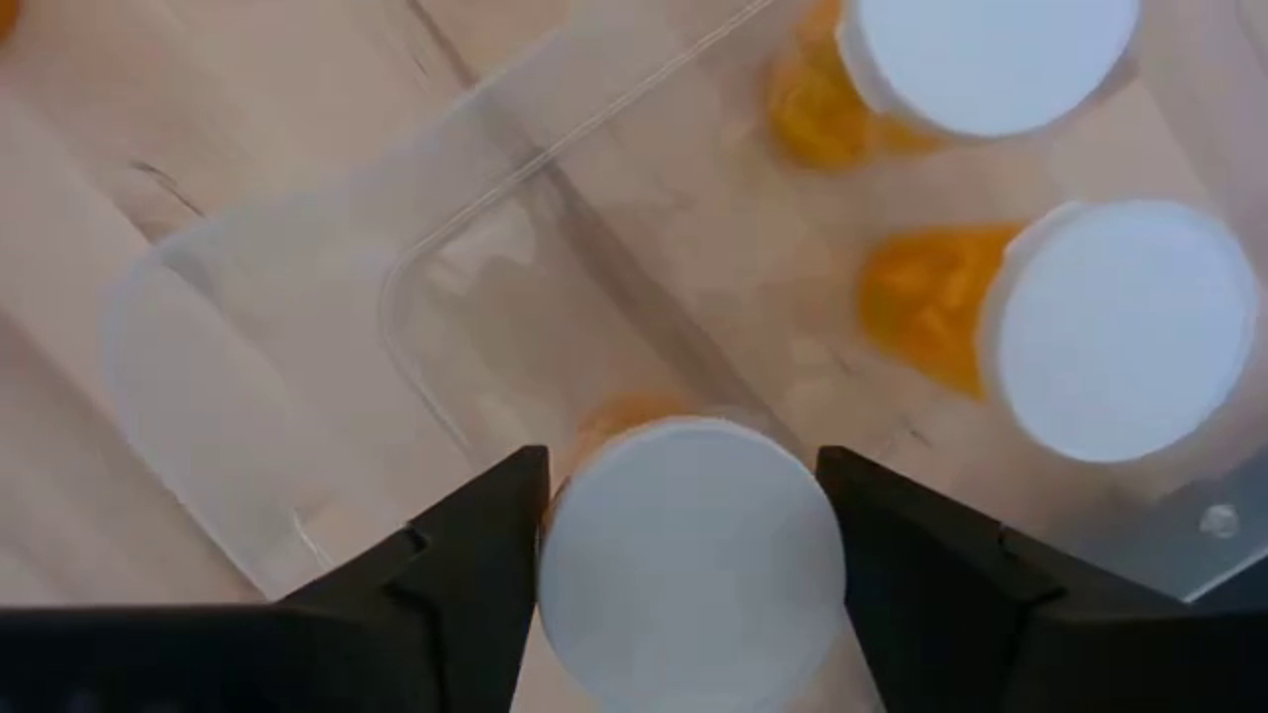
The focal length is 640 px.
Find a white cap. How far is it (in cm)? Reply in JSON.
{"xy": [694, 581], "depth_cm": 8.6}
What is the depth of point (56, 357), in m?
0.168
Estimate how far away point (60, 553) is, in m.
0.177
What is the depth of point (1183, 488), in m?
0.188
